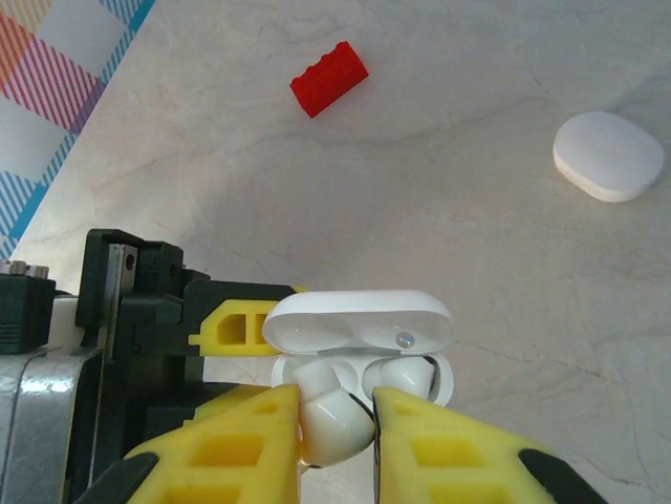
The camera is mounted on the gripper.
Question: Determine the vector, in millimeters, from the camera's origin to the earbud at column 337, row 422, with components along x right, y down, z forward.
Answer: 1, 36, 87

